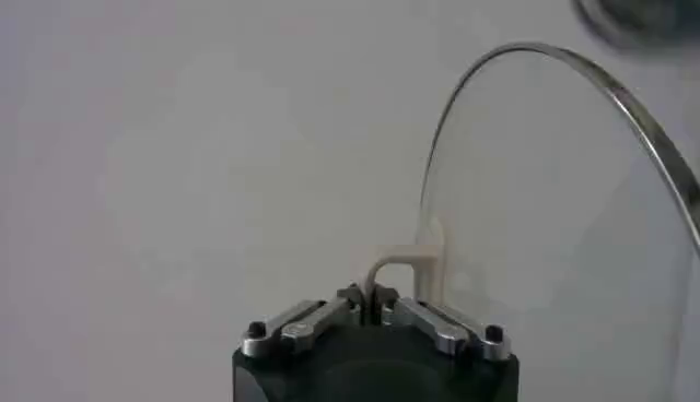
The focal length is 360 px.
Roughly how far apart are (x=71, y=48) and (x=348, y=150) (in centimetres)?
42.0

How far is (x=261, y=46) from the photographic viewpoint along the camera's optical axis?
0.46 m

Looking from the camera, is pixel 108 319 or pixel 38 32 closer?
pixel 38 32

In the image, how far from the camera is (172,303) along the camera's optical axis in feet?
1.83

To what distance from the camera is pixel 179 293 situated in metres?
0.56

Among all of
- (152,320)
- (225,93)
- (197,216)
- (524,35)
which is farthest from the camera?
(152,320)

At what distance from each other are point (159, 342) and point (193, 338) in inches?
2.46

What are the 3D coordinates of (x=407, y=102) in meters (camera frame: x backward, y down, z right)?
(-0.435, -0.120, 0.072)

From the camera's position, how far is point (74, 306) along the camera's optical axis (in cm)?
59.5

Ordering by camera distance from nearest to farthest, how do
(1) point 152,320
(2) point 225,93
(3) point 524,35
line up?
(3) point 524,35 < (2) point 225,93 < (1) point 152,320

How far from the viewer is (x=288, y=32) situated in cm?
44.5

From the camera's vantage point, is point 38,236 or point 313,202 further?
point 38,236

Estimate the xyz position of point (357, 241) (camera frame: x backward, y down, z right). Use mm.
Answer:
(-491, 55, 13)

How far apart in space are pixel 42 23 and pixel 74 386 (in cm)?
59.7

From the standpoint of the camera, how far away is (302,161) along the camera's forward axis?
1.569 feet

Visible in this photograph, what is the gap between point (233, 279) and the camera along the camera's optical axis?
0.54 metres

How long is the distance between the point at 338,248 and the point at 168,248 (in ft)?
0.86

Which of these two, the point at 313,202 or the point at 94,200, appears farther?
the point at 94,200

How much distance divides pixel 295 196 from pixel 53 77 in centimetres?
39.7

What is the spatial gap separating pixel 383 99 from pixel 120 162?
0.39m

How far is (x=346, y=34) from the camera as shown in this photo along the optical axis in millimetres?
434

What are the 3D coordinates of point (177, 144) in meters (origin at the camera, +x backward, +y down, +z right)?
(-0.509, -0.080, -0.241)

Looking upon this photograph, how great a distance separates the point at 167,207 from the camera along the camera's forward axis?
1.737 feet
